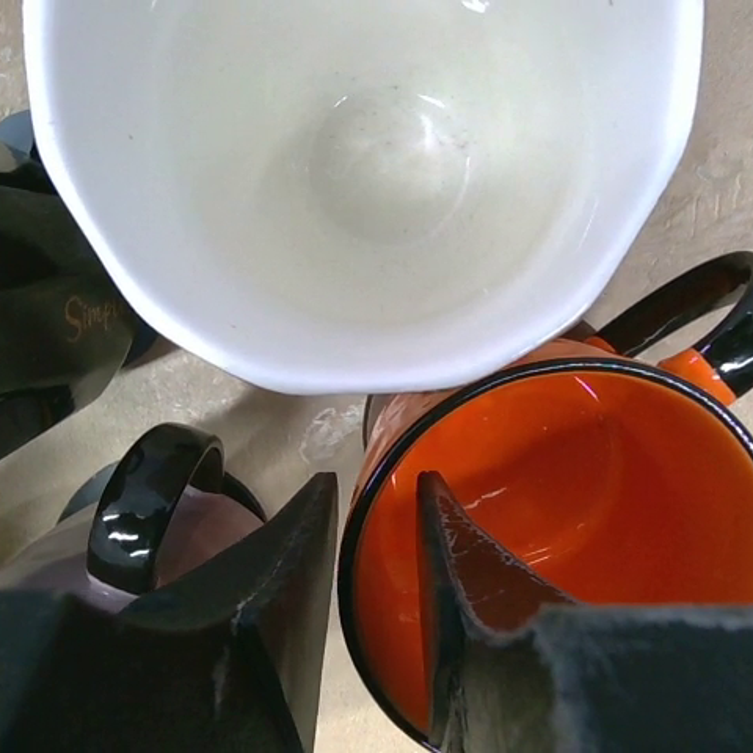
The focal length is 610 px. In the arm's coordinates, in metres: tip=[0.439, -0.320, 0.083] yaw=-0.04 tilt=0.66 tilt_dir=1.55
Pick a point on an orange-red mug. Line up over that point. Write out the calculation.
Orange-red mug: at (607, 466)
Spot straight below the gripper: (377, 484)
Offset right in the image ~ 0.064 m
Offset up in the image ~ -0.003 m
Image right, in the arm's axes = (cos(yaw), sin(yaw)) = (cos(-0.04), sin(-0.04)) = (0.999, -0.040)
Image up, in the arm's axes = (-sin(yaw), cos(yaw)) = (0.040, 0.999)
Move = offset right * image right + offset up * image up = 0.064 * (0.999, -0.040) + (-0.003) * (0.040, 0.999) = (0.064, -0.006) m
Target = tip + move = (0.439, -0.320) + (0.064, -0.006) = (0.503, -0.326) m
Distance to move = sqrt(0.064**2 + (-0.006)**2) = 0.064 m
Already lined up (within 0.02 m)? 0.064 >= 0.02, so no
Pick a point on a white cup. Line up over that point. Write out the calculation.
White cup: at (342, 195)
Spot straight below the gripper: (377, 484)
Offset right in the image ~ -0.013 m
Offset up in the image ~ 0.074 m
Image right, in the arm's axes = (cos(yaw), sin(yaw)) = (cos(-0.04), sin(-0.04)) = (0.999, -0.040)
Image up, in the arm's axes = (-sin(yaw), cos(yaw)) = (0.040, 0.999)
Move = offset right * image right + offset up * image up = -0.013 * (0.999, -0.040) + 0.074 * (0.040, 0.999) = (-0.010, 0.074) m
Target = tip + move = (0.439, -0.320) + (-0.010, 0.074) = (0.429, -0.246) m
Distance to move = sqrt((-0.010)**2 + 0.074**2) = 0.075 m
Already lined up (within 0.02 m)? 0.075 >= 0.02, so no
